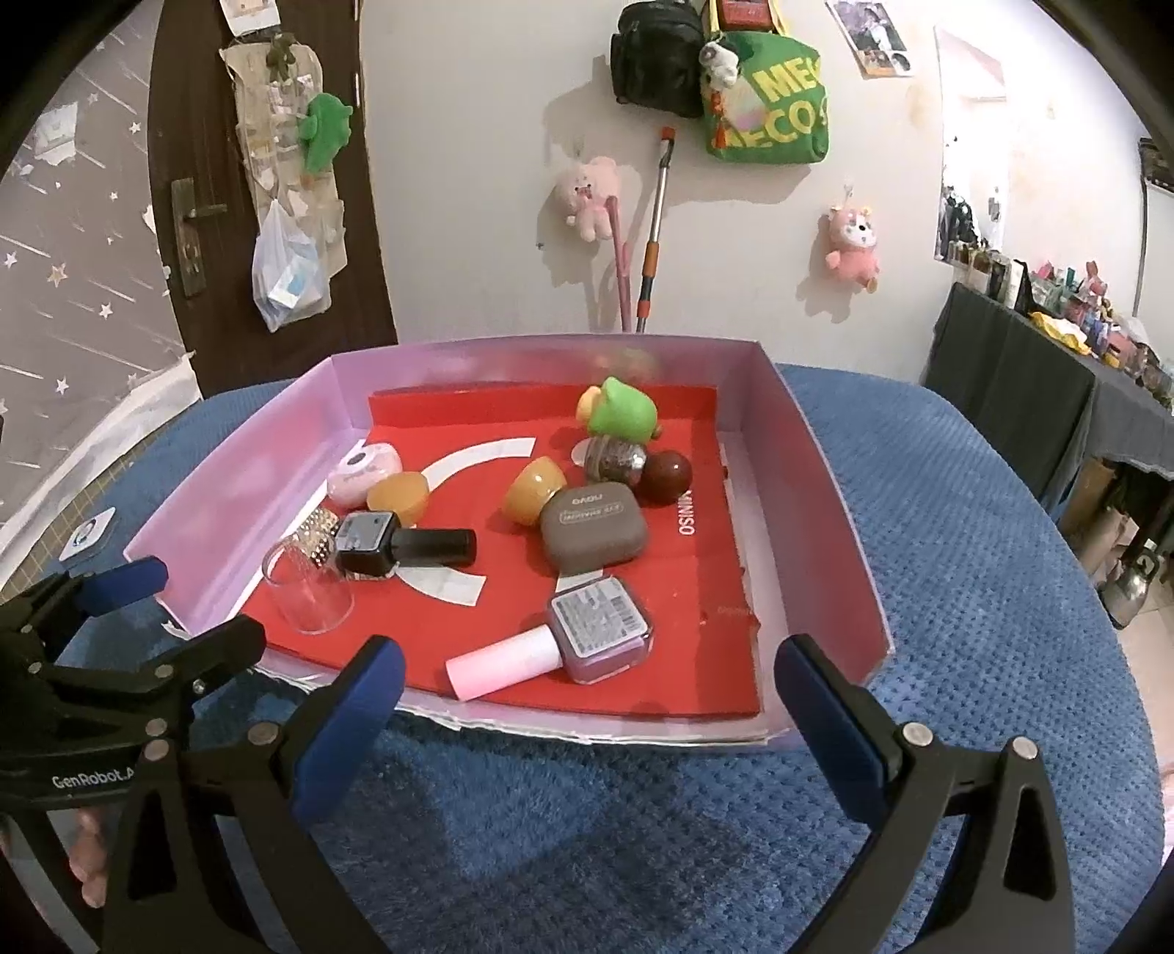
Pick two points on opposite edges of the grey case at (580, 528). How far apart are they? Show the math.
Real span ≈ 4.8 cm
Edges: (541, 537), (643, 516)
Span in pixels = √((643 − 541)² + (537 − 516)²) = 104 px
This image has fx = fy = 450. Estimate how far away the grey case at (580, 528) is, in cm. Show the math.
Distance = focal length × real span ÷ span in pixels = 450 × 4.8 ÷ 104 = 20.8 cm
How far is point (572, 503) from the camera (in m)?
0.217
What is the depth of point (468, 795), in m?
0.130
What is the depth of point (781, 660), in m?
0.102
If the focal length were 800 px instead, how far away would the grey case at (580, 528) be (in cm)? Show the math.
Distance = focal length × real span ÷ span in pixels = 800 × 4.8 ÷ 104 = 36.9 cm
